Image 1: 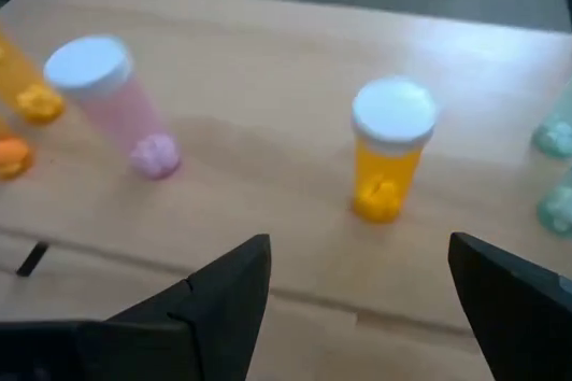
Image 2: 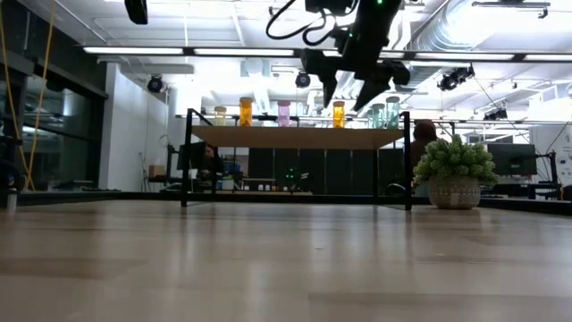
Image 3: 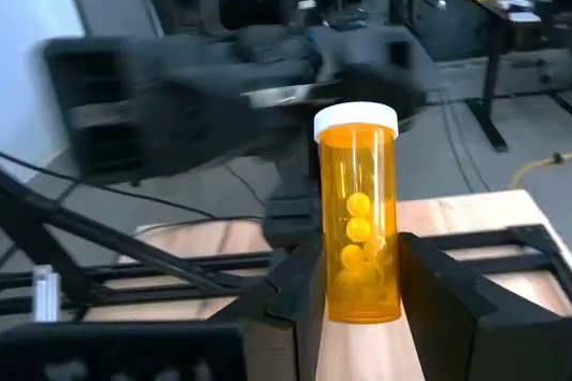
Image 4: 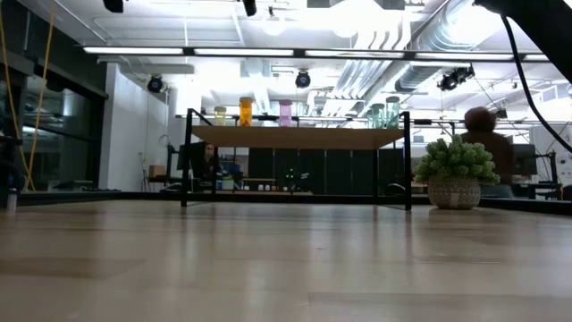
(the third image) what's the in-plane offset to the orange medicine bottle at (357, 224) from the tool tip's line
0.4 cm left, 1.1 cm up
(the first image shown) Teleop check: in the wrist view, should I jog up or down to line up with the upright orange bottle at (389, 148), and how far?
3.0 cm up
